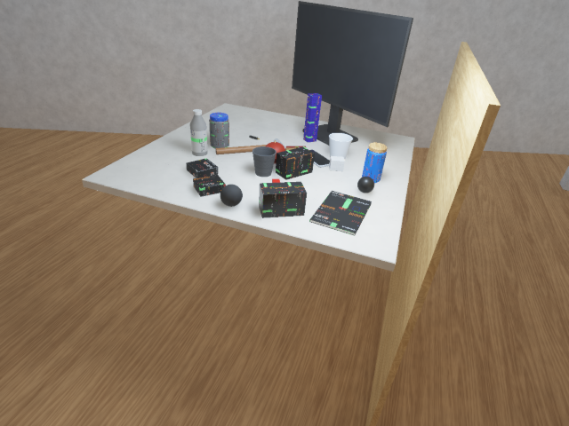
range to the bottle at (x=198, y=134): 4.4ft.
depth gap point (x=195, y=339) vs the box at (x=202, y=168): 1.5ft.
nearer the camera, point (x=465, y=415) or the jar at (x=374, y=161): The jar at (x=374, y=161).
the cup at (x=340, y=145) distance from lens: 4.6ft.
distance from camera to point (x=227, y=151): 4.6ft.
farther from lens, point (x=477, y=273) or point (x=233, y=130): Point (x=477, y=273).
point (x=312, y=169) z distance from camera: 4.3ft.
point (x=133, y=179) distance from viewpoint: 3.9ft.
